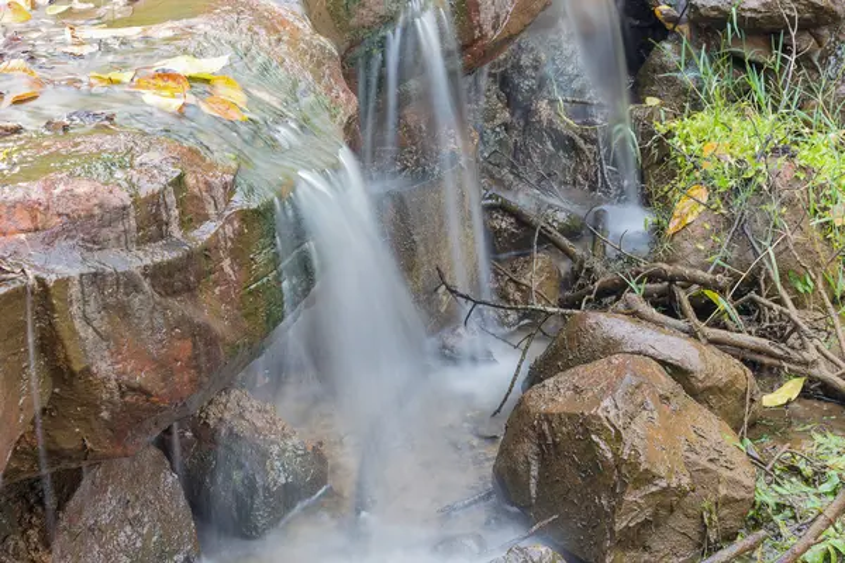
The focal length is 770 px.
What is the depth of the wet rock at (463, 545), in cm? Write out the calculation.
Endpoints: (433, 546), (486, 546)
True size: about 23.4 cm
Size in the image = 486 - 433 = 53 px
Depth = focal length * true size / size in the image = 770 * 23.4 / 53 = 340.0 cm
